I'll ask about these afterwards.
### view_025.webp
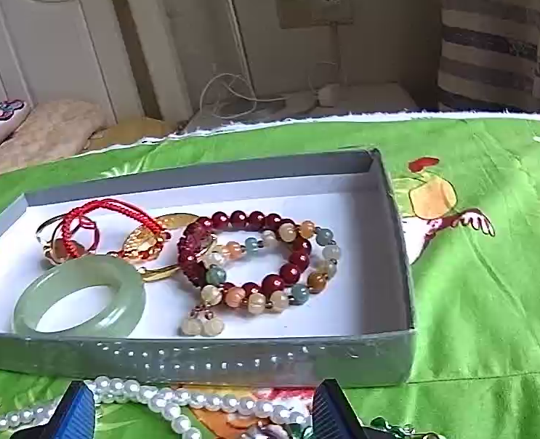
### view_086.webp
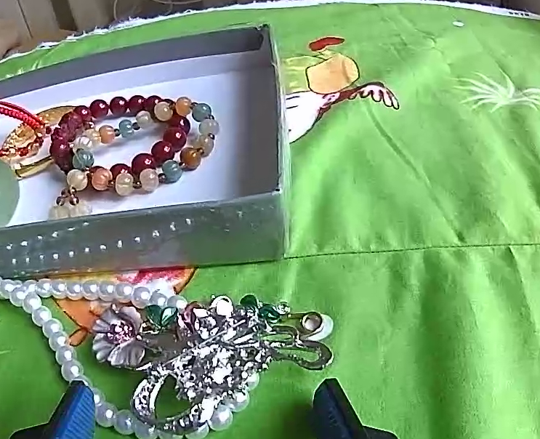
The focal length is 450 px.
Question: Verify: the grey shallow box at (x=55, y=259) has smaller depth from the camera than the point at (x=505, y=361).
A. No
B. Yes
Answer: A. No

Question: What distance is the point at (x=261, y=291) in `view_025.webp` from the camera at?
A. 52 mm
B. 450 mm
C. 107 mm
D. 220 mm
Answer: D. 220 mm

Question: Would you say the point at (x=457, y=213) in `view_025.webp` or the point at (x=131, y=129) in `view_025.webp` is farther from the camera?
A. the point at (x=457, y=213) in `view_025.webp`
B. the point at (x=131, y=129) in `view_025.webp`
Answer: B. the point at (x=131, y=129) in `view_025.webp`

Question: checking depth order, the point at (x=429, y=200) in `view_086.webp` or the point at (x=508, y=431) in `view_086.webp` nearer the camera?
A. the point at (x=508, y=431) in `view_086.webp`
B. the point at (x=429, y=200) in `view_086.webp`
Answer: A. the point at (x=508, y=431) in `view_086.webp`

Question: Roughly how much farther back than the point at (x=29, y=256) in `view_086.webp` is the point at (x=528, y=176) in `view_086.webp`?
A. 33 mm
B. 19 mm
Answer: A. 33 mm

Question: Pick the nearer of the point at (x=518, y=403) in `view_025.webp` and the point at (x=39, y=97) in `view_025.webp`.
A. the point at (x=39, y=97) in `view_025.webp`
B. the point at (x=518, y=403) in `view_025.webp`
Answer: B. the point at (x=518, y=403) in `view_025.webp`

